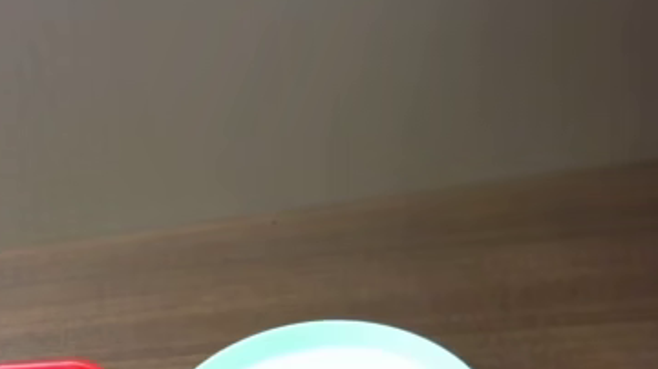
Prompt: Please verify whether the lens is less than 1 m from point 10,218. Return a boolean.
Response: true

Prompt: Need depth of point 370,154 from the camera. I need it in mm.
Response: Point 370,154 sits about 619 mm away.

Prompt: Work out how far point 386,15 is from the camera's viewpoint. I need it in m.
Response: Somewhere near 0.571 m.

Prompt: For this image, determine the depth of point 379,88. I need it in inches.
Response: I'd estimate 23.4 in.

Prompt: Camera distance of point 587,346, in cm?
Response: Its depth is about 39.0 cm.

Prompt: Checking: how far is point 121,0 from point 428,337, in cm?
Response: It's about 39.6 cm.

